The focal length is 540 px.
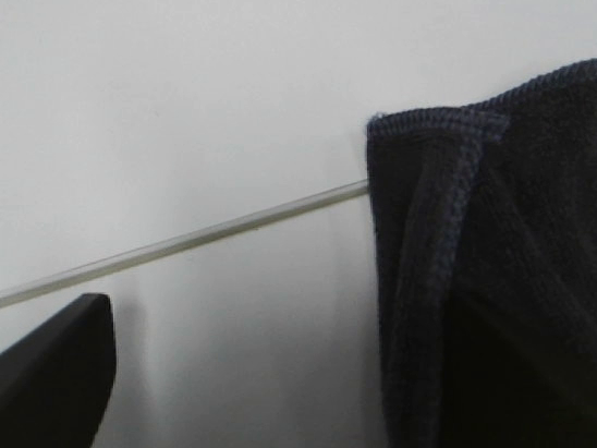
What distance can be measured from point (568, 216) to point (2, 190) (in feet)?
0.526

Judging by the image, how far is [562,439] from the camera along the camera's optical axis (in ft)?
0.261

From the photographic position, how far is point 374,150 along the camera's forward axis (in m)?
0.160

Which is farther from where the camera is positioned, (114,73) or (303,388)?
(114,73)

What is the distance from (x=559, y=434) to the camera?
0.080m

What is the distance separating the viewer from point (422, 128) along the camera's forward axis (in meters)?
0.153

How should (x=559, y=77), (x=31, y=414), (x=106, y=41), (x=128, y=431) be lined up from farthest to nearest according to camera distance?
(x=106, y=41)
(x=559, y=77)
(x=128, y=431)
(x=31, y=414)

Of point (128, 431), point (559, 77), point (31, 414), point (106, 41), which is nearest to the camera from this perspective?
point (31, 414)

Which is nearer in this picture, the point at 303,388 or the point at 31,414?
the point at 31,414

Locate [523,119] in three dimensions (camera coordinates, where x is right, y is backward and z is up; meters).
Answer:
(0.065, -0.158, 0.030)

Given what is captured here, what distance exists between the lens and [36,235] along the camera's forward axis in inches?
5.93

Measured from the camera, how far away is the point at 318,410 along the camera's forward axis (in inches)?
5.10

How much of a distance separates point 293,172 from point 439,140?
0.137 ft

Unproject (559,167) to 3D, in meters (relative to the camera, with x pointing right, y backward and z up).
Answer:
(0.072, -0.152, 0.016)

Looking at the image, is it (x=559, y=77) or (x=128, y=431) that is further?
(x=559, y=77)

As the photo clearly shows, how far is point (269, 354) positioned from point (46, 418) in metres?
0.058

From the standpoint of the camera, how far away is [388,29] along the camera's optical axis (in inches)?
7.17

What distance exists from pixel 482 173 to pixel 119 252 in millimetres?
102

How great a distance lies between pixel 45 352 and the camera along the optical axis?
0.294 ft

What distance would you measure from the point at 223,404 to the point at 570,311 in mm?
87

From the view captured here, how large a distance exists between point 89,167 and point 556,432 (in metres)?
0.136

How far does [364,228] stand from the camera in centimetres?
15.0

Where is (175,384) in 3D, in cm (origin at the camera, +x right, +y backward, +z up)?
(-3.0, -13.3, -3.9)
